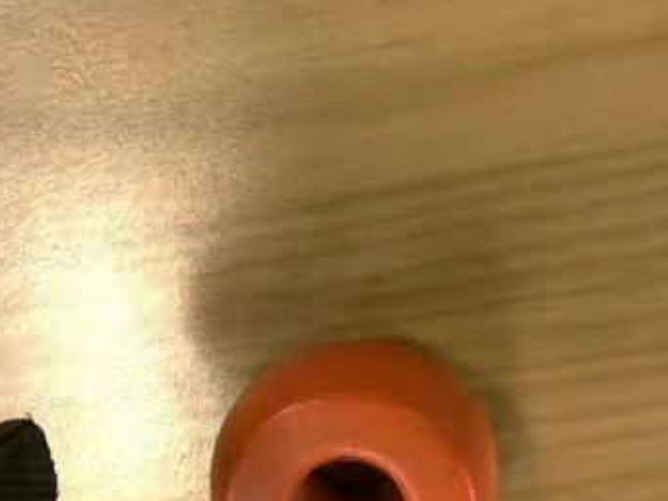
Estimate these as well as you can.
Operator: What's the depth of the spot at pixel (126, 58) in this frame?
A) 0.049 meters
B) 0.076 meters
C) 0.118 meters
D) 0.183 meters
Robot: C
Operator: For this image, determine the depth of the spot at pixel (186, 88).
A) 0.118 meters
B) 0.055 meters
Robot: A
Operator: Does the spot at pixel (241, 16) sit beyond the 0.28 meters mark from the camera?
A) Yes
B) No
Robot: B
Operator: The spot at pixel (198, 349) closer than 0.2 meters to the lens?
A) No
B) Yes
Robot: B
Operator: How much distance separates the camera from the spot at pixel (252, 176)?
A) 0.120 meters
B) 0.223 meters
Robot: A
Operator: Quick one: depth of the spot at pixel (239, 159)?
A) 0.071 meters
B) 0.120 meters
Robot: B
